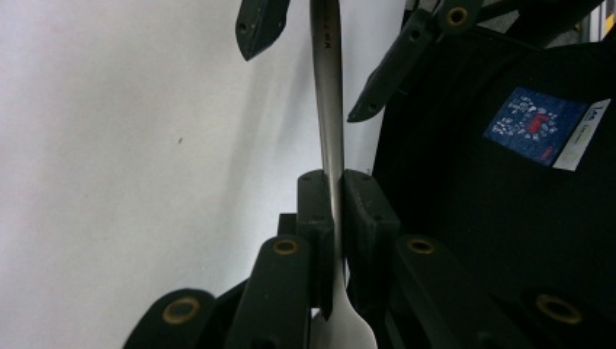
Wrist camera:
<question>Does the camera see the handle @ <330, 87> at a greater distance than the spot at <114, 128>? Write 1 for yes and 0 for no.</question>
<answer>0</answer>
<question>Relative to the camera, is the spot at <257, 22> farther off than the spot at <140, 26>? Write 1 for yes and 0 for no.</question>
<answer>0</answer>
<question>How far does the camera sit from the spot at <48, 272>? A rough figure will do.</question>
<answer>152 millimeters</answer>
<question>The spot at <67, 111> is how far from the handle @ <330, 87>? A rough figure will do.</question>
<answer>149 millimeters</answer>
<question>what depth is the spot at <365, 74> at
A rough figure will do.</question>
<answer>189 millimeters</answer>
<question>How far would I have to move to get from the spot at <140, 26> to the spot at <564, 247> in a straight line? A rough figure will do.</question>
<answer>270 millimeters</answer>
